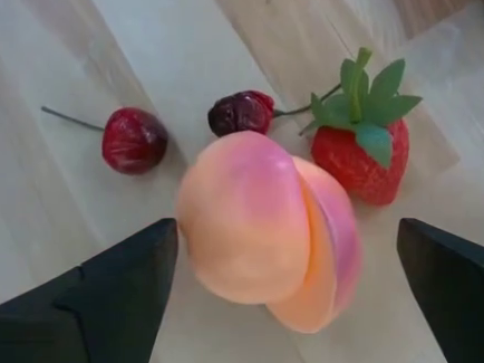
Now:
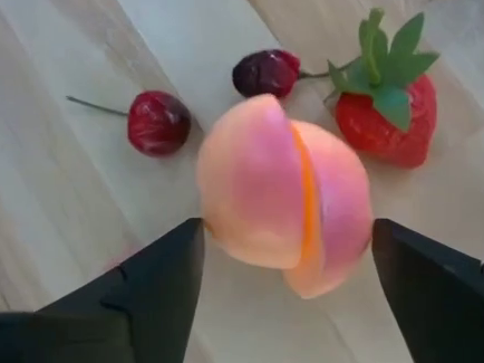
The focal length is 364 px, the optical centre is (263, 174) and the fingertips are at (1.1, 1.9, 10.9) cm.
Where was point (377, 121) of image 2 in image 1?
[358, 156]
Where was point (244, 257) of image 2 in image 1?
[224, 290]
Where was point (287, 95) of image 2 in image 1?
[265, 131]
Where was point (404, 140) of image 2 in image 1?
[382, 177]
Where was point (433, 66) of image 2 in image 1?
[413, 109]
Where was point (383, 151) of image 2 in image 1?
[360, 186]
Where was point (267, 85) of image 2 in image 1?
[243, 124]
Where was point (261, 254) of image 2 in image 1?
[245, 286]
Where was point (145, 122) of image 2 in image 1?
[121, 139]
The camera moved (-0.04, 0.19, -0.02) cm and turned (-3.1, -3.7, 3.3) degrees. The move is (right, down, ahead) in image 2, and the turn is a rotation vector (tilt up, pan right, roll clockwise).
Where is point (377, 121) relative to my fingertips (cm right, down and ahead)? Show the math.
In image 1: (358, 156)
Lens distortion: small
With the camera's turn undone = (358, 156) rotated by (3.1, 3.7, -3.3) degrees = (382, 129)
Disparity in y = 129 - 121 = 8 px, too small to triangulate
Depth by eye ≈ 11.5 cm
Right of the camera = (x - centre x) · depth / focal length = (377 - 263) · 11.5 / 364 = 3.6 cm
Down from the camera = (y - centre y) · depth / focal length = (121 - 174) · 11.5 / 364 = -1.7 cm
Offset = (right, down, depth) - fingertips = (3.6, -1.7, 11.5) - (1.1, 1.9, 10.9) = (2.5, -3.6, 0.6) cm
Between the fingers? no
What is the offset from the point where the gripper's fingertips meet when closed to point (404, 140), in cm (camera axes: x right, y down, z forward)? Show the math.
In image 1: (382, 177)
Lens distortion: small
With the camera's turn undone = (382, 177) rotated by (3.1, 3.7, -3.3) degrees = (408, 149)
Disparity in y = 149 - 140 = 9 px, too small to triangulate
Depth by eye ≈ 11.5 cm
Right of the camera = (x - centre x) · depth / focal length = (404 - 263) · 11.5 / 364 = 4.5 cm
Down from the camera = (y - centre y) · depth / focal length = (140 - 174) · 11.5 / 364 = -1.1 cm
Offset = (right, down, depth) - fingertips = (4.5, -1.1, 11.5) - (1.1, 1.9, 10.9) = (3.4, -3.0, 0.6) cm
Between the fingers? no
